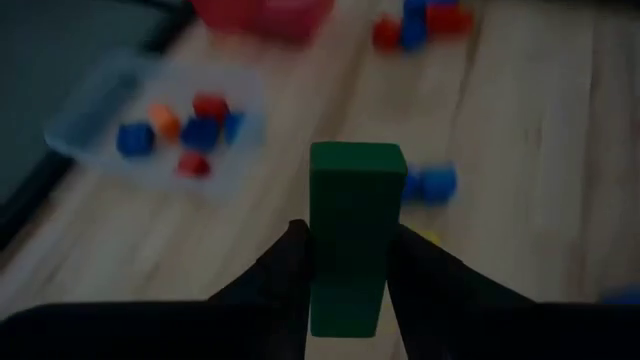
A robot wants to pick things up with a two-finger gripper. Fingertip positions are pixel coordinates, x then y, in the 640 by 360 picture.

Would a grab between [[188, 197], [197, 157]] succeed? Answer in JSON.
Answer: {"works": true}

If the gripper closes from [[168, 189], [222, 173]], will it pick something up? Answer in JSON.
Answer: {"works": true}

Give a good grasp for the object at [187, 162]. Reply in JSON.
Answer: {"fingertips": [[162, 183], [226, 176]]}

